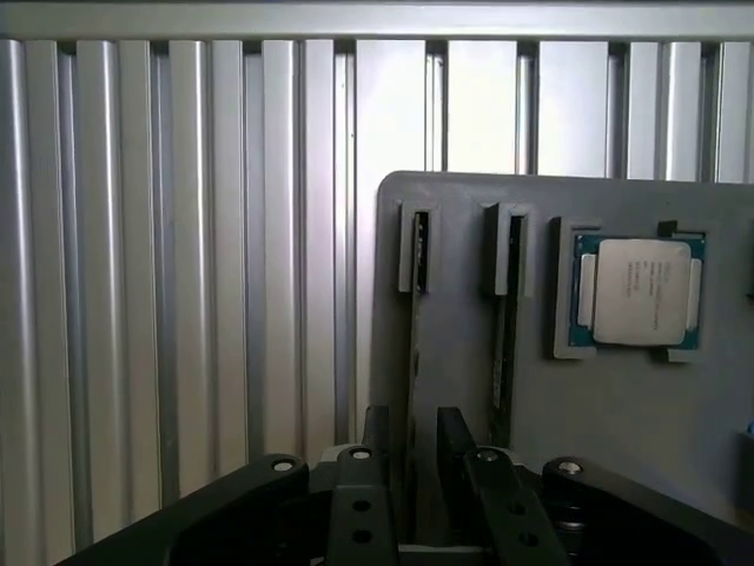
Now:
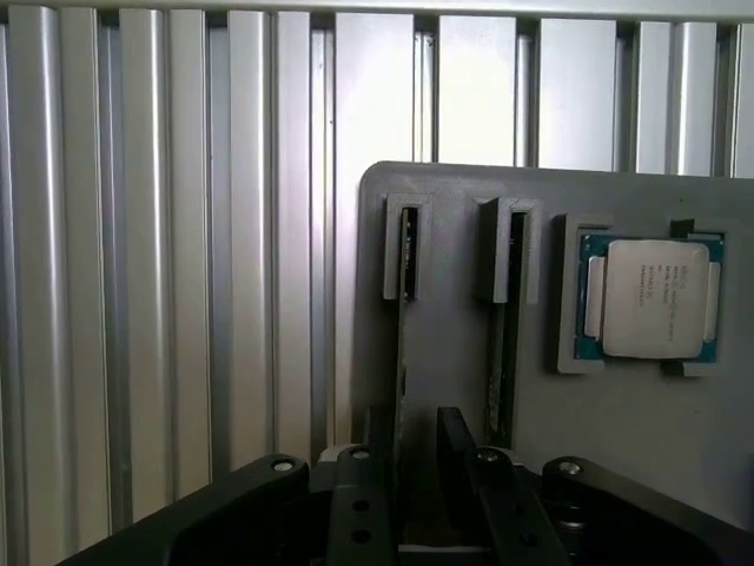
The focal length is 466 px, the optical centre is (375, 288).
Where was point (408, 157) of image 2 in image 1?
[420, 166]
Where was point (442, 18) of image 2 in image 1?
[451, 42]
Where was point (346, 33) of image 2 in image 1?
[366, 57]
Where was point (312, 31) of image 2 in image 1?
[336, 55]
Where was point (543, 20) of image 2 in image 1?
[542, 43]
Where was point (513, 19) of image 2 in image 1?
[514, 42]
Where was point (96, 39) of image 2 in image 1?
[149, 68]
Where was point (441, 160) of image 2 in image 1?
[449, 169]
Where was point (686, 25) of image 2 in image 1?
[672, 45]
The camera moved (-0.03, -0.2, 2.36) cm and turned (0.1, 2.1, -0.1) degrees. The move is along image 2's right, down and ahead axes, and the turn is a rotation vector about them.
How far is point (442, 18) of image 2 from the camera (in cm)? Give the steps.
Match in image 1: (451, 42)
Lens distortion: small
Without the rotation = (451, 42) rotated by (-0.1, -2.1, 0.1) degrees = (434, 44)
Shift in y = 44 - 18 = 26 px
Pixels from centre = 44 - 288 = -244 px
Depth = (focal length * move down - pixels from centre * move ahead) / shift = (466 * (-0.2) - (-244) * 2.36) / 26 = (-93.2 - (-575.84)) / 26 = 482.64 / 26 = 18.6 cm
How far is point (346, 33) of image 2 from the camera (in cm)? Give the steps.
Match in image 1: (366, 57)
Lens distortion: small
Without the rotation = (366, 57) rotated by (-0.1, -2.1, 0.1) degrees = (349, 58)
Shift in y = 58 - 33 = 25 px
Pixels from centre = 58 - 288 = -230 px
Depth = (focal length * move down - pixels from centre * move ahead) / shift = (466 * (-0.2) - (-230) * 2.36) / 25 = (-93.2 - (-542.8)) / 25 = 449.6 / 25 = 18.0 cm
